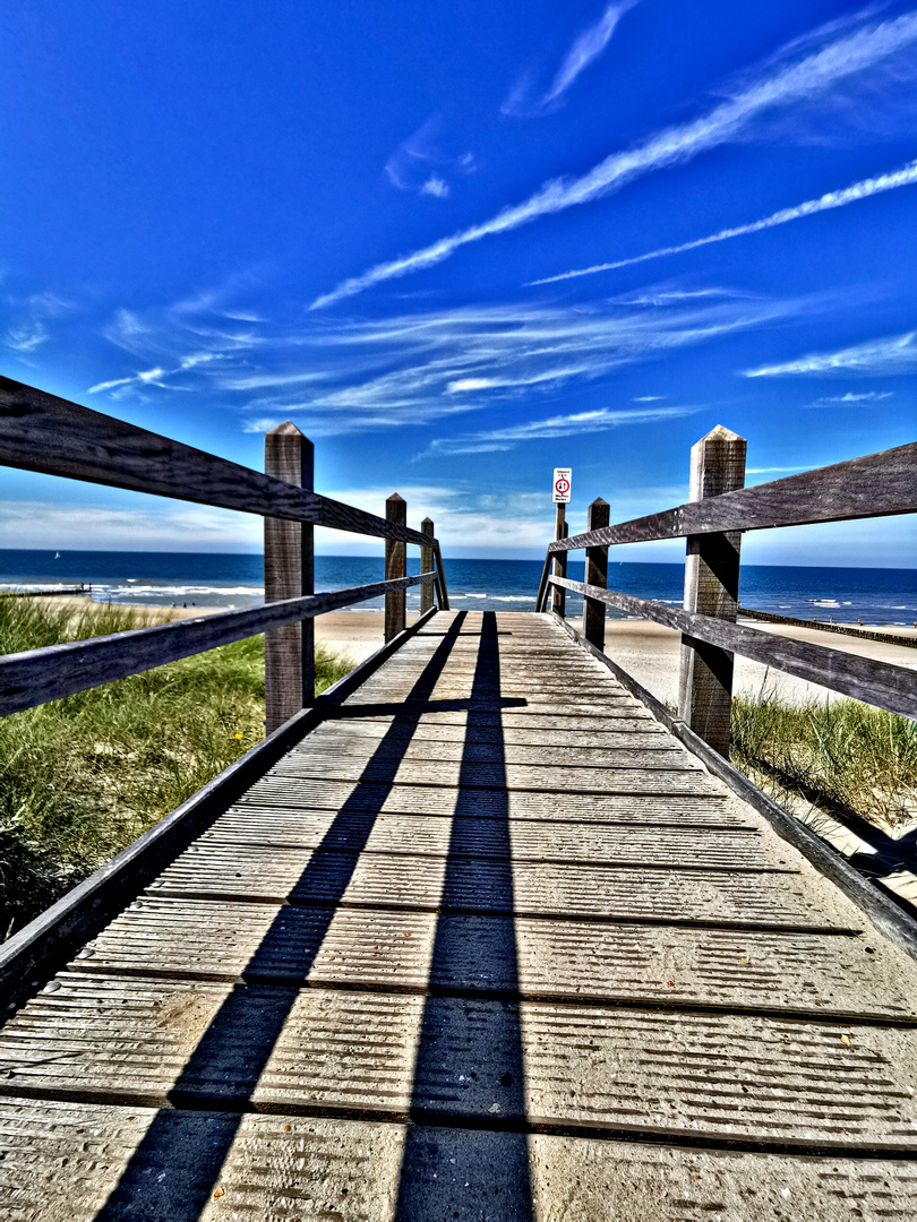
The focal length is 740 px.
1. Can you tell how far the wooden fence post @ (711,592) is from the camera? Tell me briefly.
Depth: 238 cm.
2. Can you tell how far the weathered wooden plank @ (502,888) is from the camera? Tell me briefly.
Depth: 176 cm.
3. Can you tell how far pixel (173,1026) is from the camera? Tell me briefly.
Depth: 146 cm.
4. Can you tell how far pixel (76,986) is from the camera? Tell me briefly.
Depth: 151 cm.
